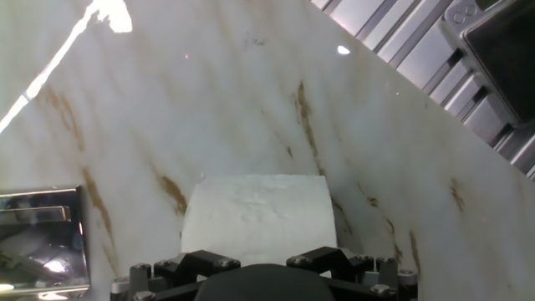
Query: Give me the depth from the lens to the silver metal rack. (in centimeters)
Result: 34.9
